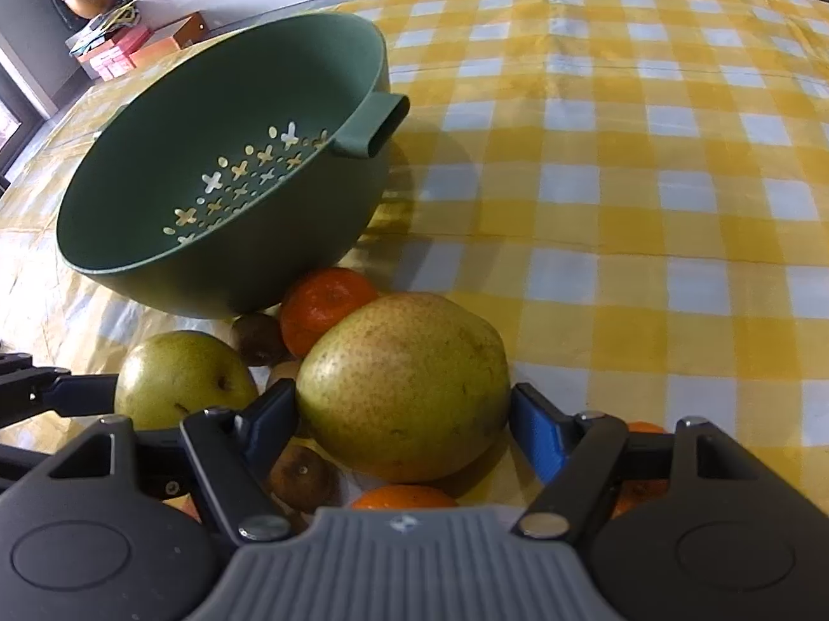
Imagine someone sliding the green bowl near (241, 174) over to the reddish speckled pear. Right or left, in the image?
Answer:
right
Which vertical direction in the frame gets the reddish speckled pear over to the green bowl near (241, 174)?
Answer:
up
In terms of distance from the camera, is the green bowl near (241, 174) closer or farther than the reddish speckled pear?
Answer:
farther
Is the 10 centimeters opening of the gripper too small for the reddish speckled pear?
Answer:
nope
